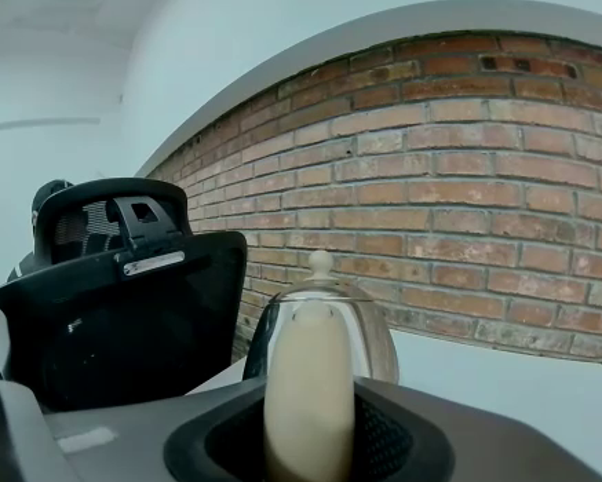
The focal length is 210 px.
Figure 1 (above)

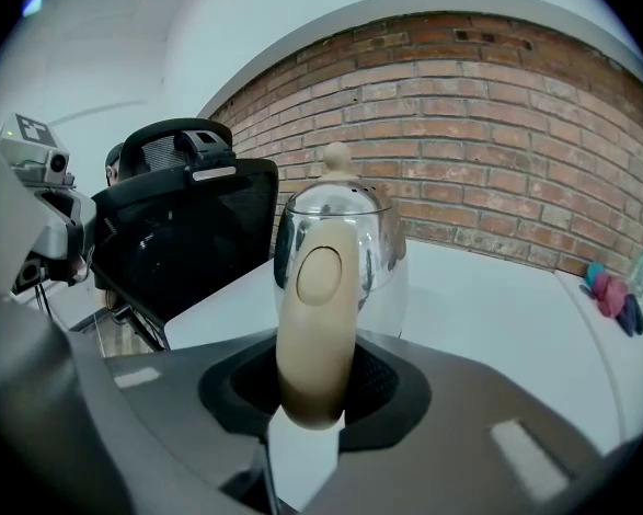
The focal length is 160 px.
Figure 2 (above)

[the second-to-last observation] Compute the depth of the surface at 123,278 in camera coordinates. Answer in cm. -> Close to 22.7 centimetres.
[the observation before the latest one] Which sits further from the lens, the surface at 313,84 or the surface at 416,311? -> My answer is the surface at 313,84.
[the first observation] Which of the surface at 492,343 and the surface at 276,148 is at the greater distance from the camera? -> It's the surface at 276,148.
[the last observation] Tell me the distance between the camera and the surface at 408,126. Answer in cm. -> Looks like 35.2 centimetres.
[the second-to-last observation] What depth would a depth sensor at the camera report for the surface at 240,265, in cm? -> I'd say 49.4 centimetres.
